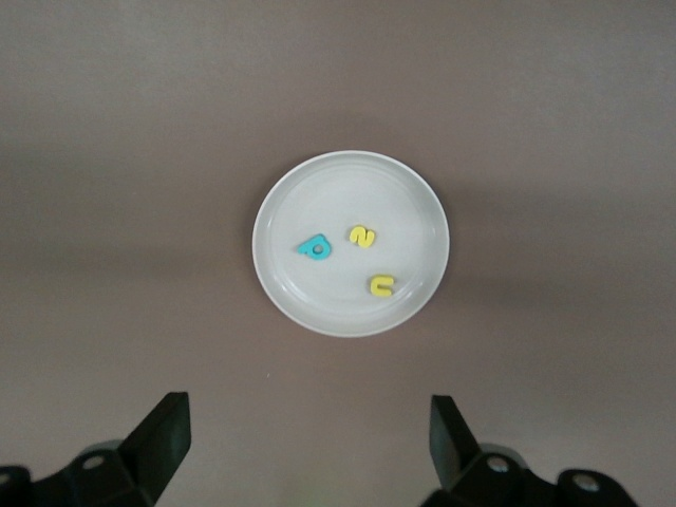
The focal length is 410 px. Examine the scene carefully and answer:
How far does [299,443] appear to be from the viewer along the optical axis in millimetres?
531

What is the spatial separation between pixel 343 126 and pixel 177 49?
16.7cm

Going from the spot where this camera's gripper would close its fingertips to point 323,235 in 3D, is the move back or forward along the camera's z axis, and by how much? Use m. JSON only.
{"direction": "forward", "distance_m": 0.267}

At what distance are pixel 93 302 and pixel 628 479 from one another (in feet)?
2.367

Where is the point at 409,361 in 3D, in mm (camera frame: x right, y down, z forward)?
(82, 127, 488)

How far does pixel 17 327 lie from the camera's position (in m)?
0.474

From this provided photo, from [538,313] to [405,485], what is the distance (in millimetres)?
299

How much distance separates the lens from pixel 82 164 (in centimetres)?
40.9

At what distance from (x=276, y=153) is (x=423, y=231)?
168 mm

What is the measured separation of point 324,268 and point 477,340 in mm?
200

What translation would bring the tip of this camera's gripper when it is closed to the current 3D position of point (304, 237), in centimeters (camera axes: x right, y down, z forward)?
(-2.7, -7.9, 26.7)

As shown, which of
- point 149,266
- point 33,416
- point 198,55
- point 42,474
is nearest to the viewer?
point 198,55

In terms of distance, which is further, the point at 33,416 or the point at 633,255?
the point at 33,416

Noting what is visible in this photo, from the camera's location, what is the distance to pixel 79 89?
15.15 inches

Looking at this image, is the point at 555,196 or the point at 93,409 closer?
the point at 555,196

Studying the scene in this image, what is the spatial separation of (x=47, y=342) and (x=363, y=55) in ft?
1.580

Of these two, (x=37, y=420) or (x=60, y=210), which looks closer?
(x=60, y=210)

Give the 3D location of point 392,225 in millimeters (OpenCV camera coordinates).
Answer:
(54, -31, 425)

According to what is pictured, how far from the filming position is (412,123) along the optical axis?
1.295 feet

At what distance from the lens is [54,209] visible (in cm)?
42.5

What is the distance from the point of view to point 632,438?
52.6cm

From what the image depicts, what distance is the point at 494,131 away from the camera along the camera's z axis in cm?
39.7

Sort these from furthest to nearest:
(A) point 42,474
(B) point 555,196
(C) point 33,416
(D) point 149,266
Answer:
(A) point 42,474 → (C) point 33,416 → (D) point 149,266 → (B) point 555,196

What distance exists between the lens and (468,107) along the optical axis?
389 millimetres

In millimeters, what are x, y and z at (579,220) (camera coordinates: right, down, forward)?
(251, -37, 427)

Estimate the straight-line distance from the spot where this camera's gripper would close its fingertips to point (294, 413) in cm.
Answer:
38.2

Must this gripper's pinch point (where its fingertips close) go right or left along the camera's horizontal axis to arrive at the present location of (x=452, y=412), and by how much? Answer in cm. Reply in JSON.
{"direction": "right", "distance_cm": 4.7}
